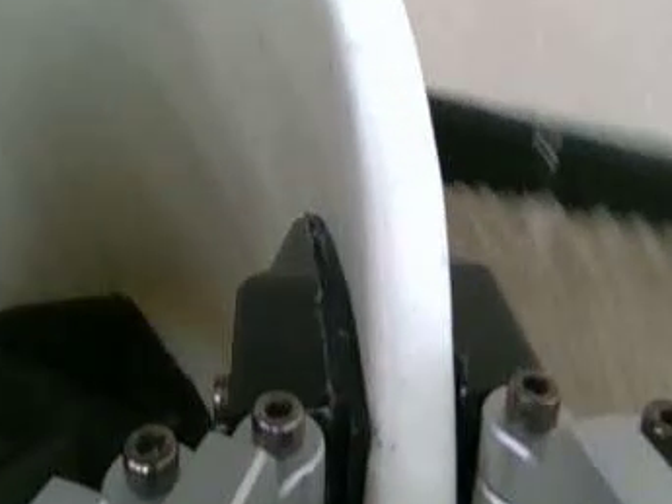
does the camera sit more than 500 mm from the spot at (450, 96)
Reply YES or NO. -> NO
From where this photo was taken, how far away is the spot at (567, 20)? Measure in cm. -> Roughly 29.3 cm from the viewpoint.
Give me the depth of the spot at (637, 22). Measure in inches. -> Maybe 11.2 in.
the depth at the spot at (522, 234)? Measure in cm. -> 37.9 cm from the camera.
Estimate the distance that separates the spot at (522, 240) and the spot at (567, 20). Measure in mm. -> Just about 112 mm.
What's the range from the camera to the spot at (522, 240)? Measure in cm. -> It's about 37.8 cm away.
